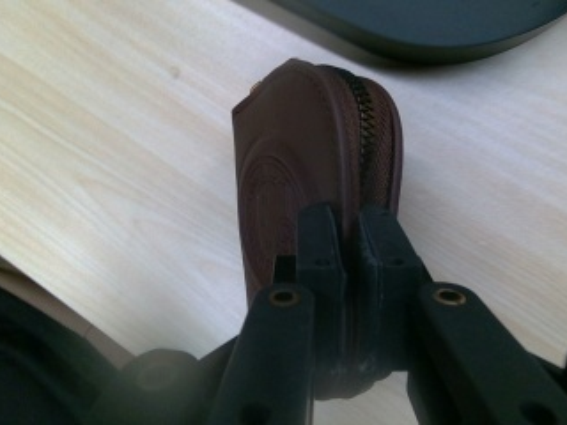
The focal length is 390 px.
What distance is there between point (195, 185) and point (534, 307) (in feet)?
0.570

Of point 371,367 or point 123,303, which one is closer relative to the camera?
point 371,367

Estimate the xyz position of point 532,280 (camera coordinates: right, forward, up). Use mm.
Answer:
(113, 167, -31)

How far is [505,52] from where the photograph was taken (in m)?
0.158

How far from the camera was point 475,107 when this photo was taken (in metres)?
0.163

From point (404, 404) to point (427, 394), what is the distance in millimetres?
143

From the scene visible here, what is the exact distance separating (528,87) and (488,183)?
0.043 meters

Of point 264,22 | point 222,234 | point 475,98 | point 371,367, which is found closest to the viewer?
point 371,367

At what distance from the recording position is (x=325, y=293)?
0.077 metres

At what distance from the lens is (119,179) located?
0.216m

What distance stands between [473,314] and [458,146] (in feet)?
0.405

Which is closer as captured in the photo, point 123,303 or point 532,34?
point 532,34

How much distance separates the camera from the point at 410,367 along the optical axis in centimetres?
7.6

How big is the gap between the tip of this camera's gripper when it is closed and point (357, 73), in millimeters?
97

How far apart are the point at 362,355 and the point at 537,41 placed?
0.503 feet

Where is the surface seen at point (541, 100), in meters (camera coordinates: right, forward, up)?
(0.110, 0.156, 0.048)

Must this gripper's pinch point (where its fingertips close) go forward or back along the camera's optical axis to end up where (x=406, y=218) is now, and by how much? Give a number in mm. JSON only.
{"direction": "forward", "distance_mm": 67}

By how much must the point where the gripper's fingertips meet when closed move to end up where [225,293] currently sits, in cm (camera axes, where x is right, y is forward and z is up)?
(-4.6, 9.6, -3.7)

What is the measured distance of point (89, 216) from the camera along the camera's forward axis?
22.4 cm

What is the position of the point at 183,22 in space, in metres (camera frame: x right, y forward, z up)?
(-0.049, 0.194, 0.095)

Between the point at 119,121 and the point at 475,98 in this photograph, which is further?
the point at 119,121

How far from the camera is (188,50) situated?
0.642 feet

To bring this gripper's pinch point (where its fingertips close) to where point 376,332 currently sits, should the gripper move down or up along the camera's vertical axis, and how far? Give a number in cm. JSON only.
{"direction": "down", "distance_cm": 1.8}

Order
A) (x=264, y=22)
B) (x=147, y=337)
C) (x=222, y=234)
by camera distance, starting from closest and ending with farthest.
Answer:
(x=264, y=22), (x=222, y=234), (x=147, y=337)

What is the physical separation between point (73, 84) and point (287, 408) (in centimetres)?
22.4

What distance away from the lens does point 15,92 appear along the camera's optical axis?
0.745 ft

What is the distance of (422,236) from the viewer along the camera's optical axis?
0.177 m
